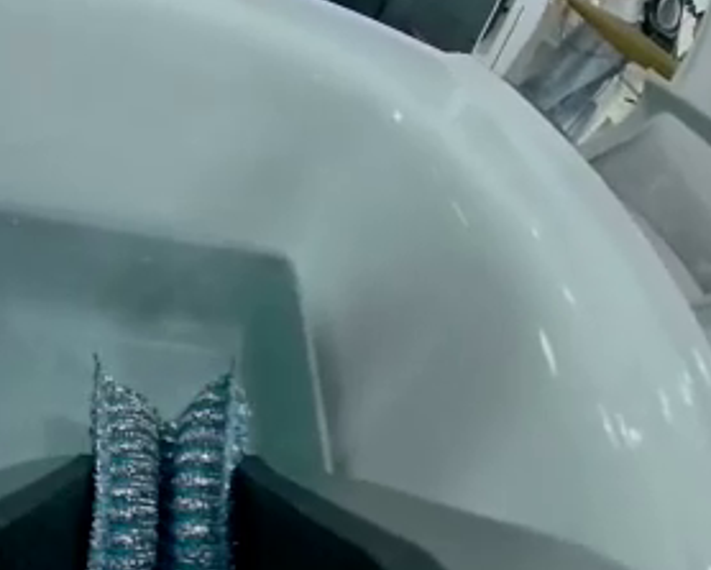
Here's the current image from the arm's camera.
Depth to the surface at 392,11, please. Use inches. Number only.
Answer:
31.2
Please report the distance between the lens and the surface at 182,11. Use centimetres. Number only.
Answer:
11.9
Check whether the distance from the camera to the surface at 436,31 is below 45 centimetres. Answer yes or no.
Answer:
no
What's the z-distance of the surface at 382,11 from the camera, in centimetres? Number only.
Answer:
78.7
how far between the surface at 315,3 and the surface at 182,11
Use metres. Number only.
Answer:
0.095
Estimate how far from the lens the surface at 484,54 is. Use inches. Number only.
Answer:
39.2
